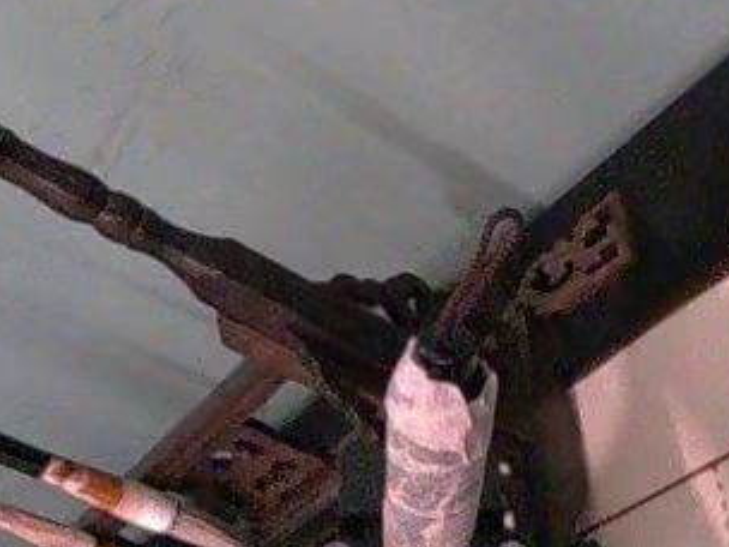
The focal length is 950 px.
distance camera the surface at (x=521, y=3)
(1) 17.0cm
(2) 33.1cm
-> (2)
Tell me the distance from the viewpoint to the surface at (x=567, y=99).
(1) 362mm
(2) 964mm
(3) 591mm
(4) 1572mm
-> (1)
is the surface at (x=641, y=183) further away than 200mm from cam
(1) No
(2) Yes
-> (2)
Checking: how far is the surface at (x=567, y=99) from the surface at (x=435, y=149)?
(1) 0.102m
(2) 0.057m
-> (2)
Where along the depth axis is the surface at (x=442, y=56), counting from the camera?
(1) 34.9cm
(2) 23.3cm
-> (1)
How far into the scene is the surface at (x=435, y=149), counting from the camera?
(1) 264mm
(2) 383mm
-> (2)
